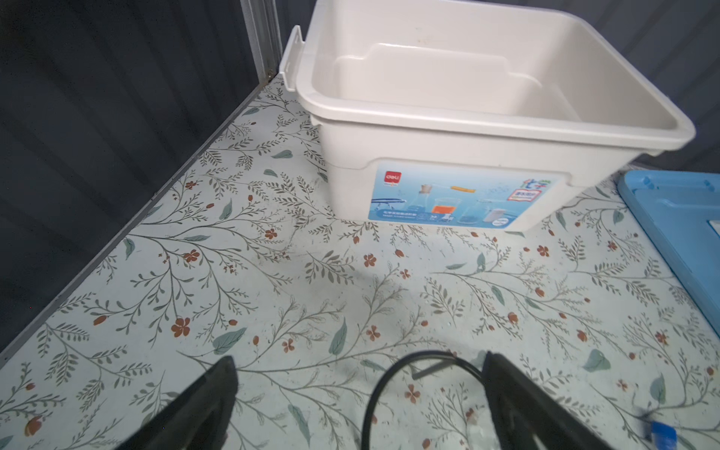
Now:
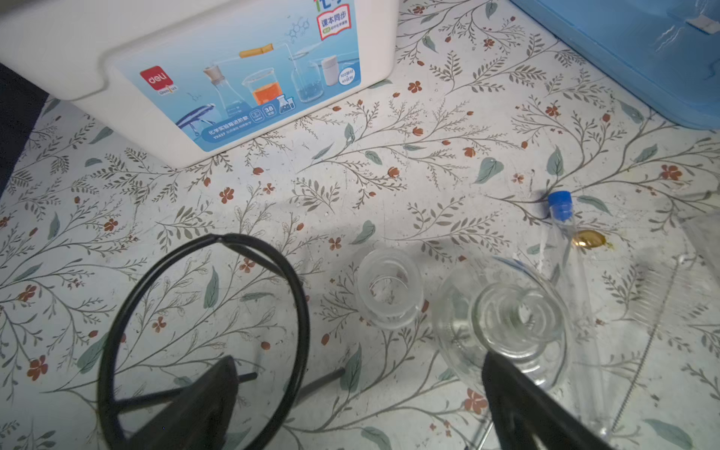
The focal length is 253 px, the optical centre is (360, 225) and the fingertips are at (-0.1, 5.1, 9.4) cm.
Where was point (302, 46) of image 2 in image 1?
[491, 198]
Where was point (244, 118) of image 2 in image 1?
[413, 214]
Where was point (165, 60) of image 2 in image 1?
[408, 172]
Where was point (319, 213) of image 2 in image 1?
[443, 320]
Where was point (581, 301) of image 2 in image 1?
out of view
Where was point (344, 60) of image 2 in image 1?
[508, 213]
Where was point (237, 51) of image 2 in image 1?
[451, 184]
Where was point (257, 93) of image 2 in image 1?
[437, 207]
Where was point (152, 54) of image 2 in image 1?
[405, 167]
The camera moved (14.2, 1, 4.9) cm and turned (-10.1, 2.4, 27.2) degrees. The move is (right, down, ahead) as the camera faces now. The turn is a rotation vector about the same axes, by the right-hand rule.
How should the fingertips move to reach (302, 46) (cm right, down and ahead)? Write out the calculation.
In image 1: (491, 198)
Lens distortion: small
With the camera's turn undone = (491, 198) rotated by (10.1, -2.4, -27.2) degrees = (447, 97)
Shift in x = 447 - 302 = 145 px
Pixels from centre = 447 - 360 = 87 px
Depth = (focal length * move right - pixels from centre * move ahead) / shift = (253 * 14.2 - 87 * 4.9) / 145 = (3592.6 - 426.3) / 145 = 3166.3 / 145 = 21.8 cm
Right of the camera ≈ -5.0 cm
Down from the camera ≈ -14.4 cm
Offset = (right, down, depth) - fingertips = (-5.0, -14.4, 21.8) - (-0.1, 5.1, 9.4) = (-4.9, -19.5, 12.4) cm
Between the fingers? no
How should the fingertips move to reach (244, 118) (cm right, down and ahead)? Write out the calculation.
In image 1: (413, 214)
Lens distortion: small
With the camera's turn undone = (413, 214) rotated by (10.1, -2.4, -27.2) degrees = (382, 149)
Shift in x = 382 - 244 = 138 px
Pixels from centre = 382 - 360 = 22 px
Depth = (focal length * move right - pixels from centre * move ahead) / shift = (253 * 14.2 - 22 * 4.9) / 138 = (3592.6 - 107.8) / 138 = 3484.8 / 138 = 25.3 cm
Right of the camera ≈ -11.6 cm
Down from the camera ≈ -10.0 cm
Offset = (right, down, depth) - fingertips = (-11.6, -10.0, 25.3) - (-0.1, 5.1, 9.4) = (-11.5, -15.1, 15.9) cm
Between the fingers? no
